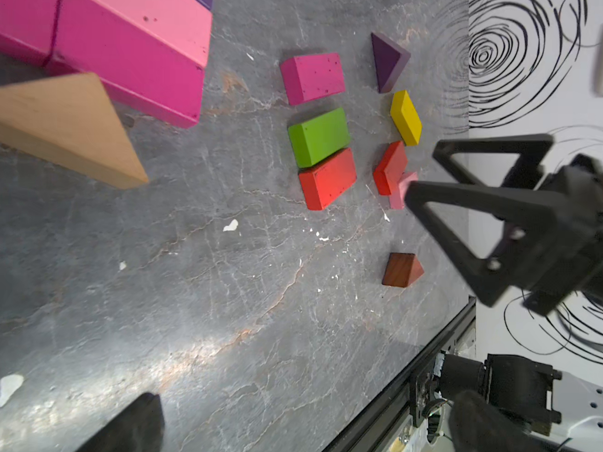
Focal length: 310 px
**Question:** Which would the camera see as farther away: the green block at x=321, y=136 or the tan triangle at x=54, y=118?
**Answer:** The green block

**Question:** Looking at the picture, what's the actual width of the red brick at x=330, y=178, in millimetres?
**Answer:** About 32 millimetres

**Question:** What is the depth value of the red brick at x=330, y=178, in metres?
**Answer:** About 0.246 metres

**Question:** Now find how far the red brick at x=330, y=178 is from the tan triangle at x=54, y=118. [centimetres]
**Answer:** About 17.8 centimetres

